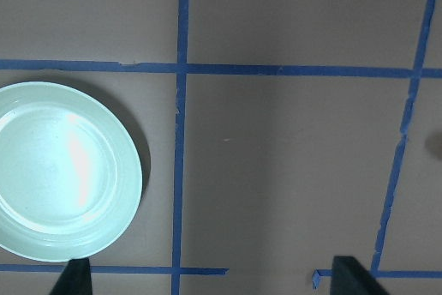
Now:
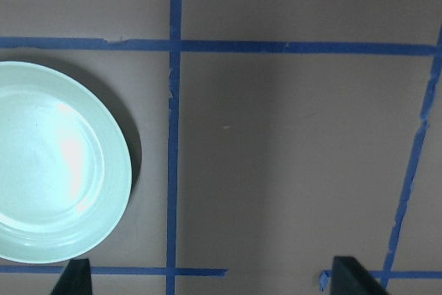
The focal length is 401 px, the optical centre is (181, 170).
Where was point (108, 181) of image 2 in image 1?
[120, 188]
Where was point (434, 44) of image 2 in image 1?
[411, 67]
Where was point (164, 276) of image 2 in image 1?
[169, 275]
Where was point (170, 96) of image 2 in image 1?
[177, 112]
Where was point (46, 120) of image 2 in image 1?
[66, 133]
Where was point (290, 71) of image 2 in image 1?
[284, 91]
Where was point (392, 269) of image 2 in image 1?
[379, 269]
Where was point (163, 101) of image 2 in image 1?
[170, 117]
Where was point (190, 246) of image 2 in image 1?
[194, 248]
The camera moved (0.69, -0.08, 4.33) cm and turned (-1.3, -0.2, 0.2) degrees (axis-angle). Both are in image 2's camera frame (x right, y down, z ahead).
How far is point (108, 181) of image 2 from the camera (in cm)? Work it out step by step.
Same point in image 1: (120, 188)
Lens distortion: small
Without the rotation = (120, 188) rotated by (1.3, 0.2, -0.2) degrees = (122, 179)
Parallax in x = 122 - 108 = 14 px
Pixels from centre = 122 - 181 = -59 px
Depth = (focal length * move right - pixels from centre * move ahead) / parallax = (401 * 0.69 - (-59) * 4.33) / 14 = (276.69 - (-255.47)) / 14 = 532.16 / 14 = 38.0 cm
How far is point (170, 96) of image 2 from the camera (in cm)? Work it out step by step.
Same point in image 1: (177, 112)
Lens distortion: small
Without the rotation = (177, 112) rotated by (1.3, 0.2, -0.2) degrees = (178, 103)
Parallax in x = 178 - 170 = 8 px, too small to triangulate
Depth by eye ~ 37.0 cm
